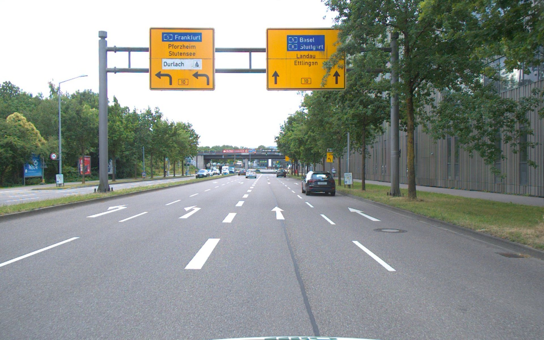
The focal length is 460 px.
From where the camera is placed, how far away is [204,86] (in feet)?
74.6

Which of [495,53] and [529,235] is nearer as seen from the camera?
[529,235]

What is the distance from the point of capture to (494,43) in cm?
1046

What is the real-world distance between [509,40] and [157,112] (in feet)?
245

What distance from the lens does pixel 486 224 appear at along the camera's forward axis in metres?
11.3

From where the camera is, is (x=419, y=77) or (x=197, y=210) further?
(x=419, y=77)

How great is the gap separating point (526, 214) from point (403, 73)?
7272 mm

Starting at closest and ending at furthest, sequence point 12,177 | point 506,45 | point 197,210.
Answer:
1. point 506,45
2. point 197,210
3. point 12,177

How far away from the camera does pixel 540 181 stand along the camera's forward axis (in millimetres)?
22083

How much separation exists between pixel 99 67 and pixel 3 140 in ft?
97.6

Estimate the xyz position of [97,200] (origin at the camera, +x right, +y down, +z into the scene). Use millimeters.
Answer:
(-7525, 1348, 19261)

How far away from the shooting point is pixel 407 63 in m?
18.6

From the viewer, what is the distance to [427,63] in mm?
17610

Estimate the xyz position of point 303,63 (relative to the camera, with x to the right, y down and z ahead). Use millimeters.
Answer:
(1336, -4964, 22869)

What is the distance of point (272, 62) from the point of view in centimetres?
2283

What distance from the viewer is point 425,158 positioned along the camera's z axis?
37.7 metres

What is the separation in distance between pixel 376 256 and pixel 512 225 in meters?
5.01

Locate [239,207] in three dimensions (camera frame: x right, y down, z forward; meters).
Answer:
(-1.46, 1.52, 18.29)

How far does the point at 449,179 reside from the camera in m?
32.9

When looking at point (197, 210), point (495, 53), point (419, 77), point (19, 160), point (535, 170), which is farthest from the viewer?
point (19, 160)

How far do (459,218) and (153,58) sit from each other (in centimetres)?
1626

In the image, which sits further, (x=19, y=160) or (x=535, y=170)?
(x=19, y=160)

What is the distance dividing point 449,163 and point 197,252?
2830 cm
